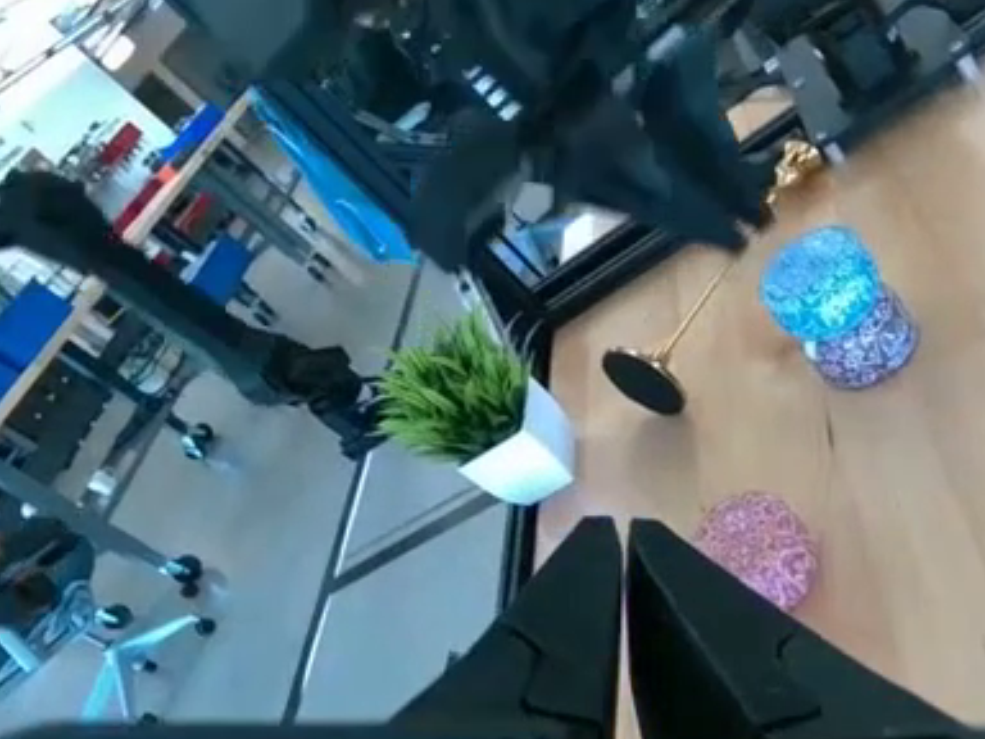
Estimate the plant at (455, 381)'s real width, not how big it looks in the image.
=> 11.3 centimetres
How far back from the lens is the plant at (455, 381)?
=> 57.4 centimetres
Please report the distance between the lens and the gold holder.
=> 56.7 centimetres
